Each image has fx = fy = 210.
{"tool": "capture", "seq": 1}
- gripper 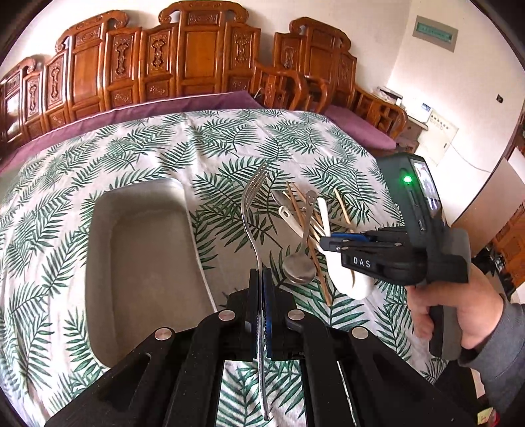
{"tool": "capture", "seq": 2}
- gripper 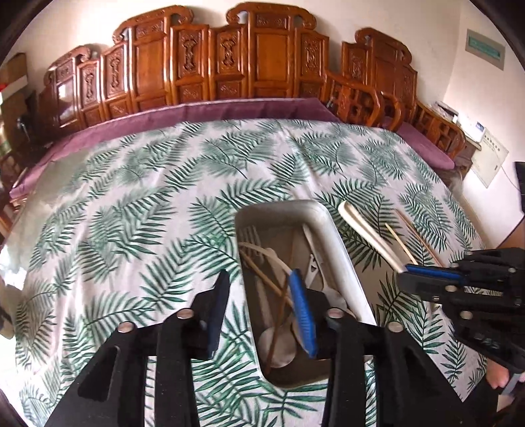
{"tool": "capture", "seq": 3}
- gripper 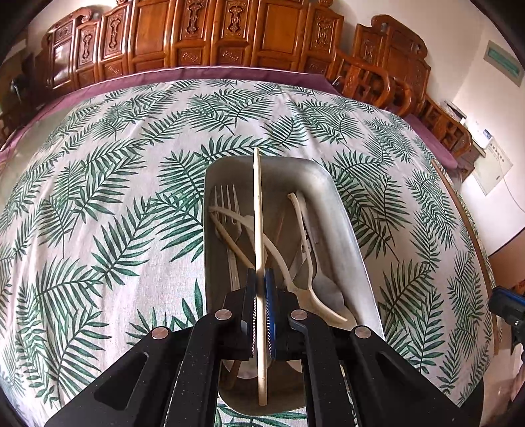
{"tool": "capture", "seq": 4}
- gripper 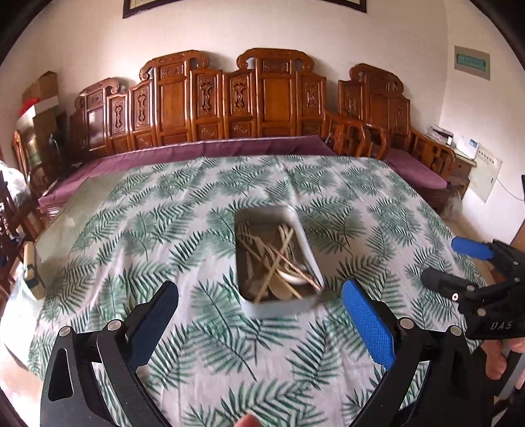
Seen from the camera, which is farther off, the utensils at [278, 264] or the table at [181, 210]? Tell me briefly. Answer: The table, it's more distant.
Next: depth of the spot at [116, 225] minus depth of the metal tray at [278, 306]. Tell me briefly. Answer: My estimate is 18.1cm.
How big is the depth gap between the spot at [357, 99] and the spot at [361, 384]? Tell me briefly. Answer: 105.2cm behind.
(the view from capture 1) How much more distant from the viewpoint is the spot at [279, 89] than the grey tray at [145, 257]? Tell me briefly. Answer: Around 60.0cm deeper.
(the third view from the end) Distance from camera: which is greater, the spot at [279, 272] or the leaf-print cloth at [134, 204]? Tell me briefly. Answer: Probably the leaf-print cloth at [134, 204].
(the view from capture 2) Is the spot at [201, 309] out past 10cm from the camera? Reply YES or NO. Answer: NO
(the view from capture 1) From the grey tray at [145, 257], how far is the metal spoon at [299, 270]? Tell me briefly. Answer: approx 19.1cm
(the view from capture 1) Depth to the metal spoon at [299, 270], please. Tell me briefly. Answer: 24.0cm or so.
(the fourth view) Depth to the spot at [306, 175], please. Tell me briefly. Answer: Maybe 63.7cm.
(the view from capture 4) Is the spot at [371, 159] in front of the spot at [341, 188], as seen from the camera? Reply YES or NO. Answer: NO
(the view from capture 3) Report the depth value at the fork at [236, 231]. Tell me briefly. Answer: The fork at [236, 231] sits about 19.0cm away.
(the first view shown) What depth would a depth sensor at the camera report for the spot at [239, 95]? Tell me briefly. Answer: 103.5cm or so.
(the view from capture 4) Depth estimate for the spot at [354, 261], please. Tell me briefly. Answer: Estimated at 36.7cm.
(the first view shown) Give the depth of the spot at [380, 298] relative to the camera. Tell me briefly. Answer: I'd estimate 23.2cm.
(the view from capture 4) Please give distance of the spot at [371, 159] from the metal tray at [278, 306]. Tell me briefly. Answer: ~80.7cm
